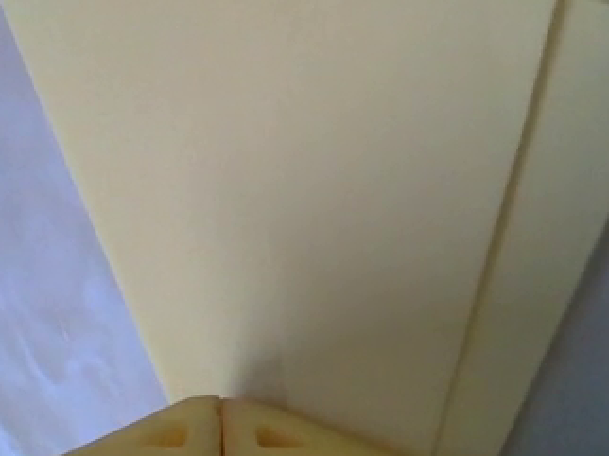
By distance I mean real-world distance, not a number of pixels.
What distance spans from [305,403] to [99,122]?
1.82 inches

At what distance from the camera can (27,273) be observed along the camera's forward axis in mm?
118

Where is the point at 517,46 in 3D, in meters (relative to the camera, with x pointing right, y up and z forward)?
(0.018, 0.016, 0.066)

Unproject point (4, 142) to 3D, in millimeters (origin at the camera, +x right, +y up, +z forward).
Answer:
(-48, 14, 114)

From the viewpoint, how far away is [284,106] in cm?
8.2

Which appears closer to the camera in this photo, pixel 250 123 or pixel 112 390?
pixel 250 123

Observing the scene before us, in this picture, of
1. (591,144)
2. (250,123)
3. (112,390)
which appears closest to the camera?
(591,144)

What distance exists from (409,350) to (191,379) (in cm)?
3.4

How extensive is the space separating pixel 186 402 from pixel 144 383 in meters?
0.019

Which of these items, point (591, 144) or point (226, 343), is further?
point (226, 343)

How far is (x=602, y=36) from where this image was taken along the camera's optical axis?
62 mm

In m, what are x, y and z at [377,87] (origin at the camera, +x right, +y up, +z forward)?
(0.007, 0.014, 0.075)

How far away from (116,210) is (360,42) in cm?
4.5

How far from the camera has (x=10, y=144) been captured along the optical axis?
0.373 ft

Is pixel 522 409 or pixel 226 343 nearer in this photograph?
pixel 522 409

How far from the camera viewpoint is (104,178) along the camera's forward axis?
0.334 ft

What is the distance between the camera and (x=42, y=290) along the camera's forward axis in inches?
4.60

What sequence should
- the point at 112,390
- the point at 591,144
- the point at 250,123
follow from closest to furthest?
the point at 591,144, the point at 250,123, the point at 112,390

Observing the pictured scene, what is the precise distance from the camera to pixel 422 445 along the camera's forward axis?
82 mm

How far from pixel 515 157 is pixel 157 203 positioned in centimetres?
4.7

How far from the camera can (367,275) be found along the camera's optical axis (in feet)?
0.265

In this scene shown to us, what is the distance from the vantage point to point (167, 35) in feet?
0.293
